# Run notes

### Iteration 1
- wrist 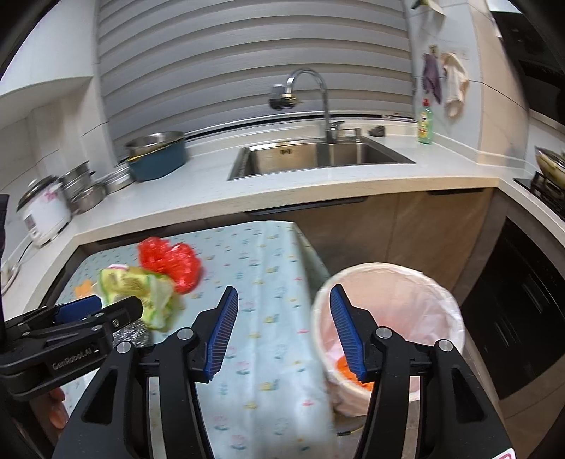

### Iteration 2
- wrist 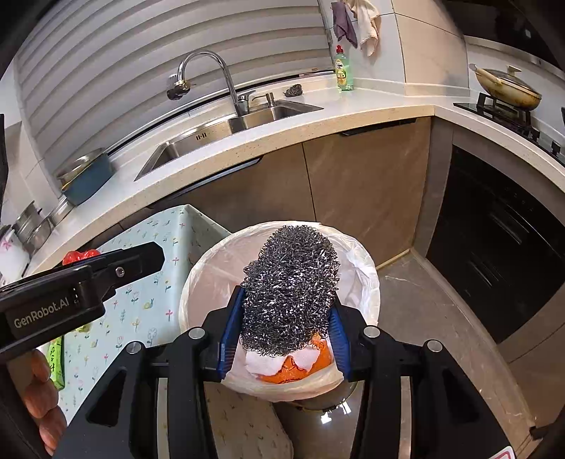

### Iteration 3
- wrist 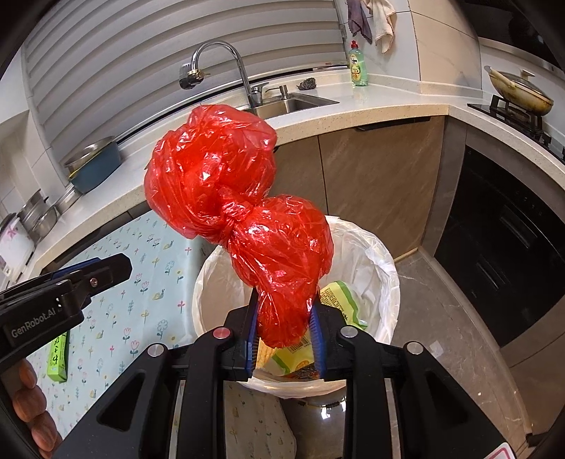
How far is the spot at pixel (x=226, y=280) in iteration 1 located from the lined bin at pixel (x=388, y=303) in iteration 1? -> The distance is about 31.6 centimetres.
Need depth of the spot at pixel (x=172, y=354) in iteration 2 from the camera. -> 6.1 centimetres, roughly.
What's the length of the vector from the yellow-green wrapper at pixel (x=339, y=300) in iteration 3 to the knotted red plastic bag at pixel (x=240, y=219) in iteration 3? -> The distance is about 23.1 centimetres.
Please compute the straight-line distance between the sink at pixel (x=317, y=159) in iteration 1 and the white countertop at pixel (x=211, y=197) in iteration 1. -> It's about 59.2 centimetres.
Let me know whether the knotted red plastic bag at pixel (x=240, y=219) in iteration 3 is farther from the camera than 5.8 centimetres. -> Yes.
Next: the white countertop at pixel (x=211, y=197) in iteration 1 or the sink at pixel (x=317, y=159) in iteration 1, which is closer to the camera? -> Pretty sure it's the white countertop.
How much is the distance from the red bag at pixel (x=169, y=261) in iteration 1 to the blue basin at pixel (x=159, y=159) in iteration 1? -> approx 55.6 centimetres
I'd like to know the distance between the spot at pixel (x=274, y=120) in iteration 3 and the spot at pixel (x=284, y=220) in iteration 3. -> I'd say 45.9 centimetres.
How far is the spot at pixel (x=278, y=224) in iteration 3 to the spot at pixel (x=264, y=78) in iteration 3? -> Just about 104.0 centimetres.
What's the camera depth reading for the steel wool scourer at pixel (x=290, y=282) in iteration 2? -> The camera is 9.2 centimetres from the steel wool scourer at pixel (x=290, y=282) in iteration 2.
